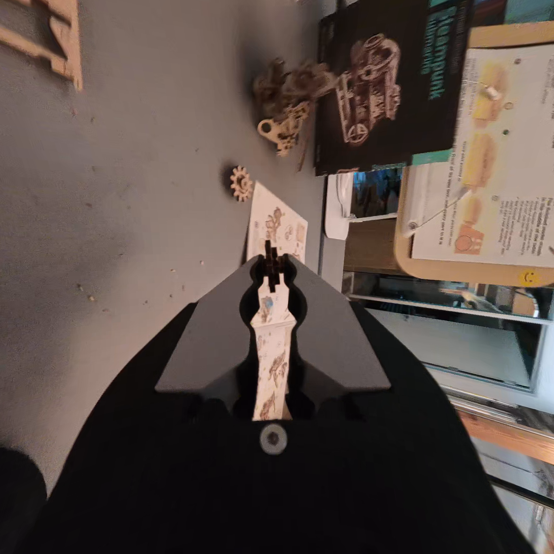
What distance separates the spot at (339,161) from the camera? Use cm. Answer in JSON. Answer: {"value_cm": 33.0}
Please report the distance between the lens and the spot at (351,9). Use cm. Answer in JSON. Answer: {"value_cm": 29.3}
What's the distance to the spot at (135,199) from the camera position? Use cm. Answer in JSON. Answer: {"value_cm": 13.8}
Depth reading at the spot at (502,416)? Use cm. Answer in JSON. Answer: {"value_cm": 345.0}
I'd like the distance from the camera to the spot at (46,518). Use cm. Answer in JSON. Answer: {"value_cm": 4.3}
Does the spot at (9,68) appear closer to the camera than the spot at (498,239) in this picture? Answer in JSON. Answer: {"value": true}
